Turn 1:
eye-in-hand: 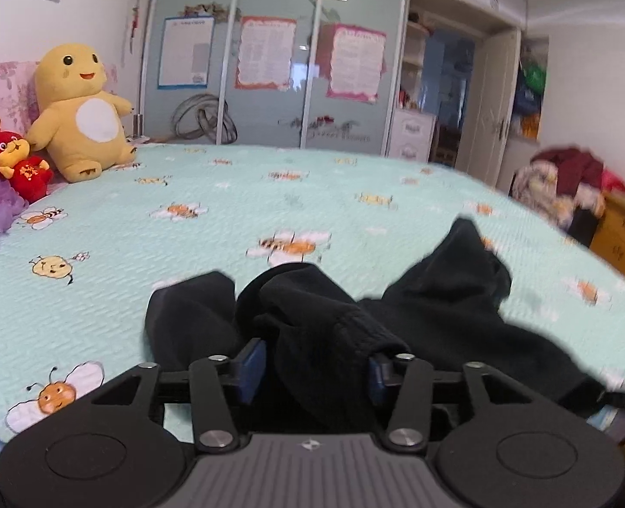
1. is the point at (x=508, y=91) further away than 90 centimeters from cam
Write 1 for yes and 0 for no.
1
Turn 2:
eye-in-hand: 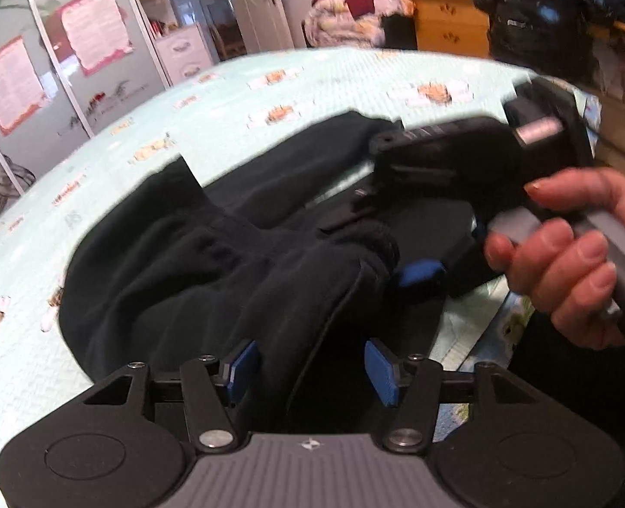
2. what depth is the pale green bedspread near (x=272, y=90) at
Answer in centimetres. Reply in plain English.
The camera sees the pale green bedspread near (x=272, y=90) at a depth of 75.7 centimeters.
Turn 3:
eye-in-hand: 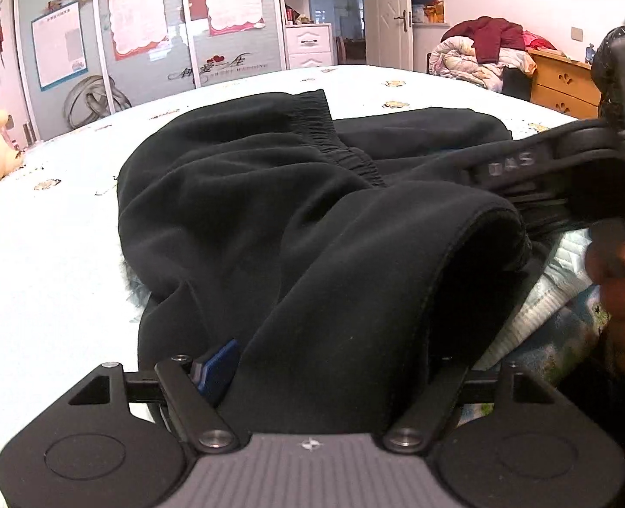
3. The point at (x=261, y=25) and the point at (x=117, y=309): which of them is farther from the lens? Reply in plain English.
When the point at (x=261, y=25) and the point at (x=117, y=309) are compared by camera distance, the farther is the point at (x=261, y=25).
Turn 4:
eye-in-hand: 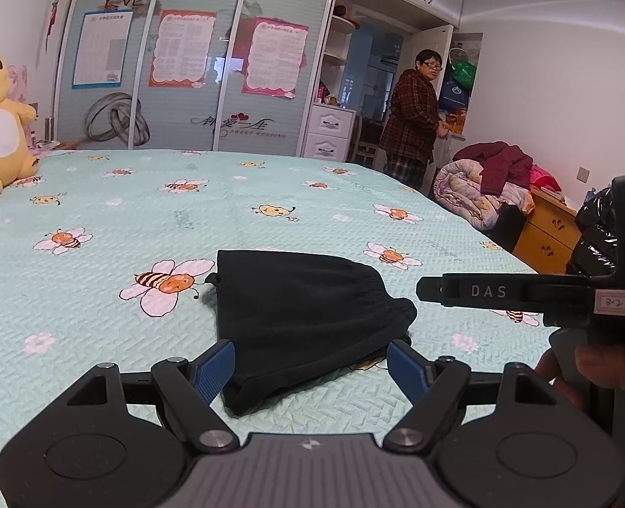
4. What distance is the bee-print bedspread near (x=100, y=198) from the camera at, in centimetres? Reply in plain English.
In this image, the depth of the bee-print bedspread near (x=100, y=198) is roughly 77.7 centimeters.
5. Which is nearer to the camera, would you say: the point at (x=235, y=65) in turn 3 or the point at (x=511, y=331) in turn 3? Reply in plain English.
The point at (x=235, y=65) in turn 3 and the point at (x=511, y=331) in turn 3 differ in depth, and the closer of them is the point at (x=511, y=331) in turn 3.
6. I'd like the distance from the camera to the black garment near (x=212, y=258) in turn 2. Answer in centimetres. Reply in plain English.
The distance between the camera and the black garment near (x=212, y=258) in turn 2 comes out to 25.0 centimeters.
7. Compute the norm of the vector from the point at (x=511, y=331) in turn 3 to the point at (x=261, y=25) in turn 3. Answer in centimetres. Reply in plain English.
As the crow flies, the point at (x=511, y=331) in turn 3 to the point at (x=261, y=25) in turn 3 is 249.7 centimeters.
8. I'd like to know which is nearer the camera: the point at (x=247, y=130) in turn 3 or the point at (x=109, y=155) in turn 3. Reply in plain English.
When the point at (x=247, y=130) in turn 3 and the point at (x=109, y=155) in turn 3 are compared by distance to the camera, the closer is the point at (x=247, y=130) in turn 3.
